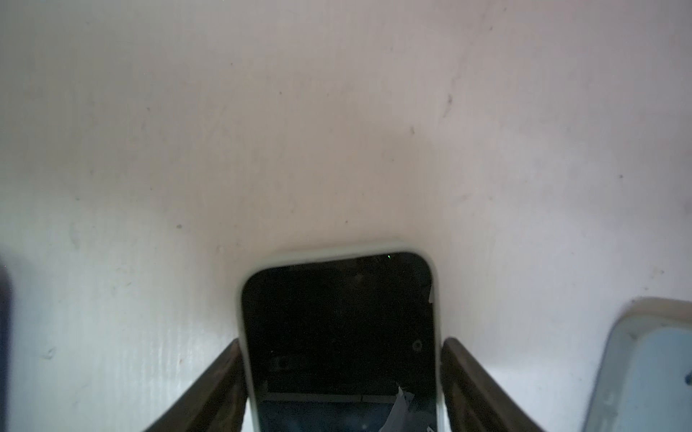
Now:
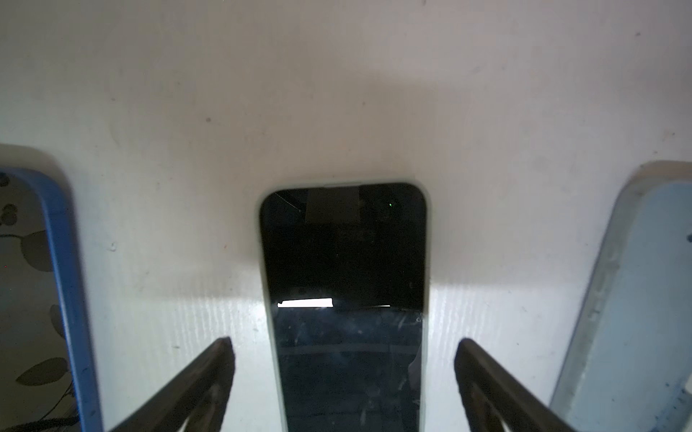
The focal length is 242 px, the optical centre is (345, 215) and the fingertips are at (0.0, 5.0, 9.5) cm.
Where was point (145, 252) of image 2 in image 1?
[88, 361]
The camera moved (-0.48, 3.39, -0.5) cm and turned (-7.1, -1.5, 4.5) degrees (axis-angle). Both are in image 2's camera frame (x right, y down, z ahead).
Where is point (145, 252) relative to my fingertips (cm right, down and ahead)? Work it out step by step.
Same point in image 1: (88, 361)
Lens distortion: small
With the camera's turn undone = (88, 361) rotated by (7.1, 1.5, -4.5) degrees = (127, 337)
Disparity in y = 337 - 252 = 85 px
Pixels from centre = 337 - 215 = 122 px
Depth = (focal length · move down - pixels from centre · move ahead) / disparity = (242 · 3.39 - 122 · (-0.5)) / 85 = (820.38 - (-61)) / 85 = 881.38 / 85 = 10.4 cm
Right of the camera = (x - centre x) · depth / focal length = (145 - 345) · 10.4 / 242 = -8.6 cm
Down from the camera = (y - centre y) · depth / focal length = (252 - 215) · 10.4 / 242 = 1.6 cm
Offset = (right, down, depth) - fingertips = (-8.6, 1.6, 10.4) - (0.0, 5.0, 9.5) = (-8.6, -3.4, 0.9) cm
Between the fingers? no
